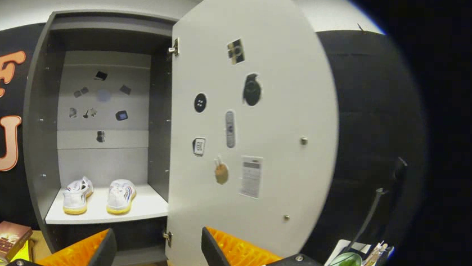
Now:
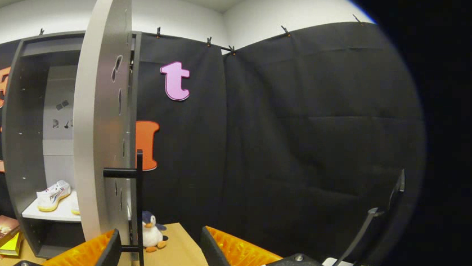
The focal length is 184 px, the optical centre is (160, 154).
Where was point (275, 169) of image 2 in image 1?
hidden
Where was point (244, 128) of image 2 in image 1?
hidden
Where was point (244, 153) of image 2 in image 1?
hidden
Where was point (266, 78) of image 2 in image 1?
hidden
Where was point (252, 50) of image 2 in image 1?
hidden
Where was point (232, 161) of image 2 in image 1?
hidden
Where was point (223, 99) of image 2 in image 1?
hidden
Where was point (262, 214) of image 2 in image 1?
hidden
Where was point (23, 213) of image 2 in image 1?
[47, 217]
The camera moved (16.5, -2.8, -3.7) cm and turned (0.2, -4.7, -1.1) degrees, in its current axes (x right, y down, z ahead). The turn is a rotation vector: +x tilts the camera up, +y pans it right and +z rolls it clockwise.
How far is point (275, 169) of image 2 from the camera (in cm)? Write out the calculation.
Same point in image 1: hidden, so can't triangulate
Estimated depth: about 81.1 cm
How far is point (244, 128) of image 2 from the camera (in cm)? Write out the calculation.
Same point in image 1: hidden, so can't triangulate
Estimated depth: about 100.6 cm
